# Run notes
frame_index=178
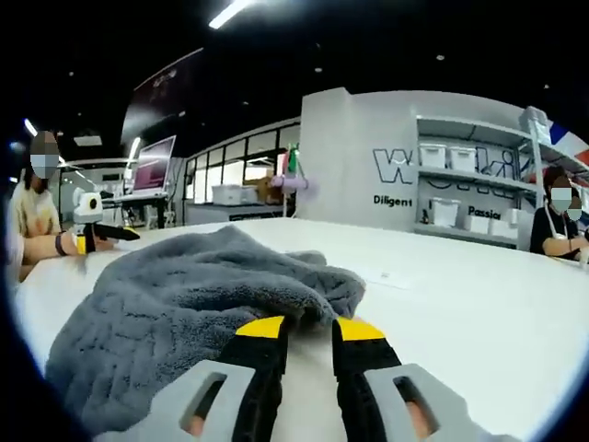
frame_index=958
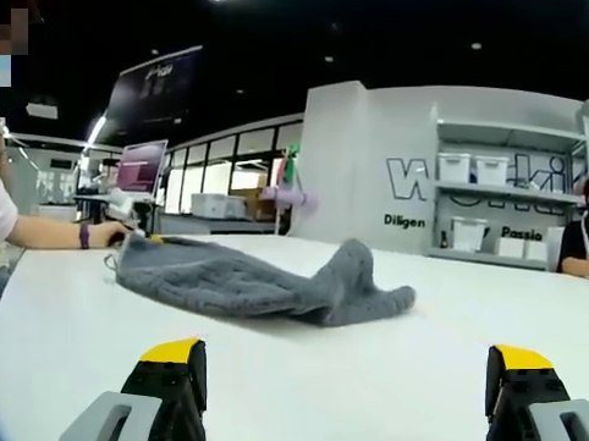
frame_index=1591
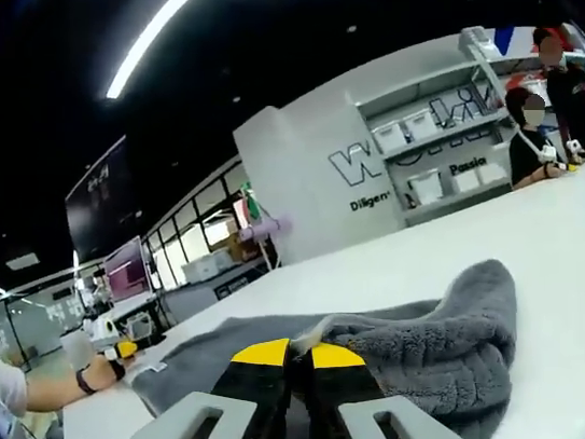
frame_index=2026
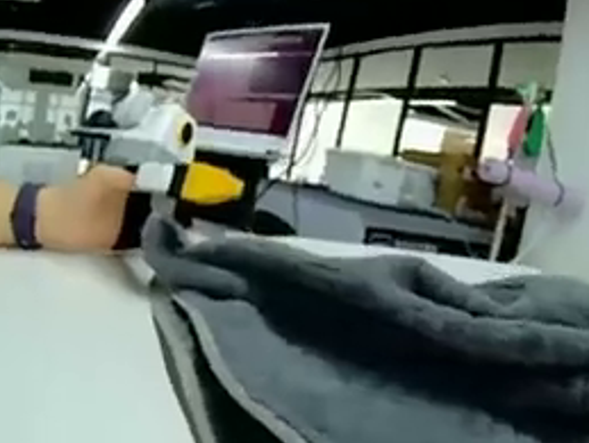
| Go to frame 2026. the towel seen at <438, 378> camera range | 8.7 inches |
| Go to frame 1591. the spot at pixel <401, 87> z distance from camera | 67.8 inches |
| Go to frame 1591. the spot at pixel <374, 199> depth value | 101.2 inches |
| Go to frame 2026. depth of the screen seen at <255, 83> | 34.9 inches |
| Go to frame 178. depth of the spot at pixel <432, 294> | 8.6 inches |
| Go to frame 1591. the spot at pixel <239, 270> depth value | 98.5 inches |
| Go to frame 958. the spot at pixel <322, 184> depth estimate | 118.7 inches |
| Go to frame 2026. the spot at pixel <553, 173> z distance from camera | 92.0 inches |
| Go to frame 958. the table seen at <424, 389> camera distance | 5.4 inches |
